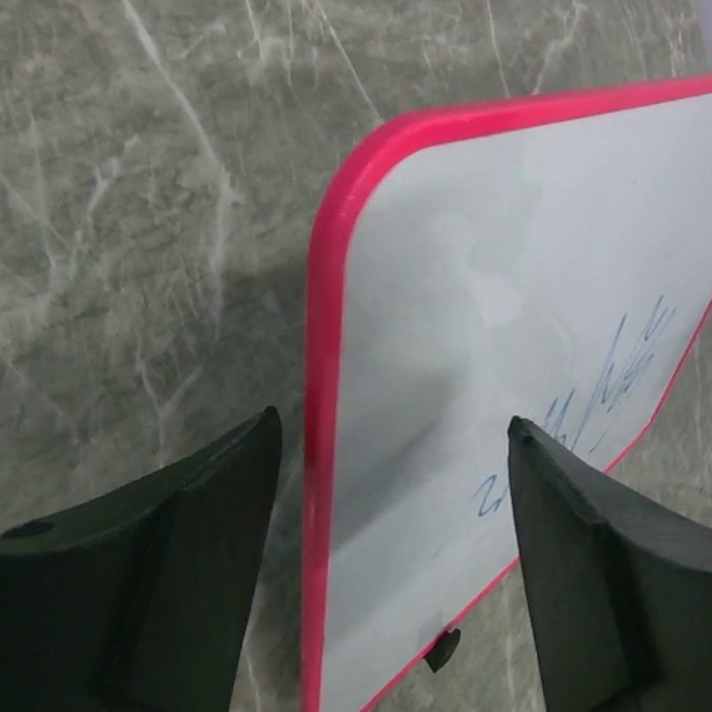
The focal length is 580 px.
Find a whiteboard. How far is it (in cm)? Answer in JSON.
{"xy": [522, 255], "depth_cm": 16.4}
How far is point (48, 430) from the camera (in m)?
0.23
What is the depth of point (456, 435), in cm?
19.3
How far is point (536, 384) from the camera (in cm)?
22.4
